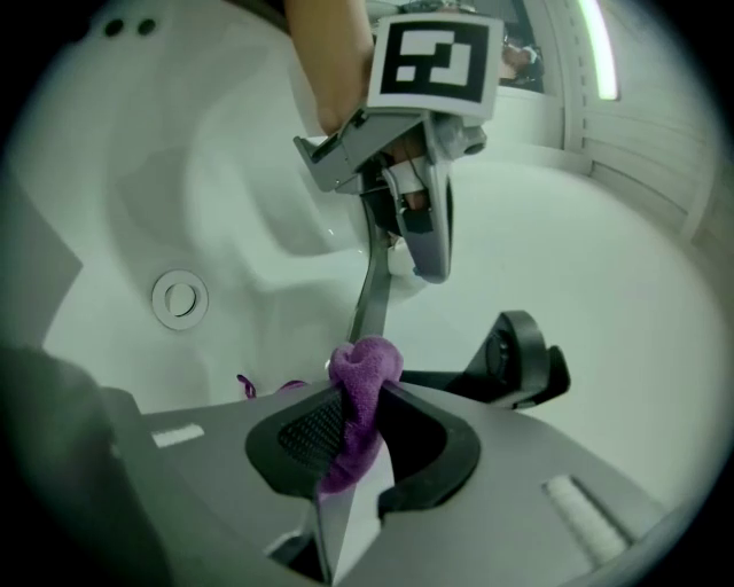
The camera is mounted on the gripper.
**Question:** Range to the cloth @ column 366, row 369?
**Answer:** 3.8 inches

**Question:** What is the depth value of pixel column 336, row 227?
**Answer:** 10.4 inches

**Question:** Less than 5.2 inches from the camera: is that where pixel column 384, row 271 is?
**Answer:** No

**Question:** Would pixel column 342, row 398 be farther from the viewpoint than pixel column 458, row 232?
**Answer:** No

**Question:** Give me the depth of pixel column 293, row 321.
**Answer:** 7.7 inches

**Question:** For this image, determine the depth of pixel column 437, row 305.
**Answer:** 11.9 inches

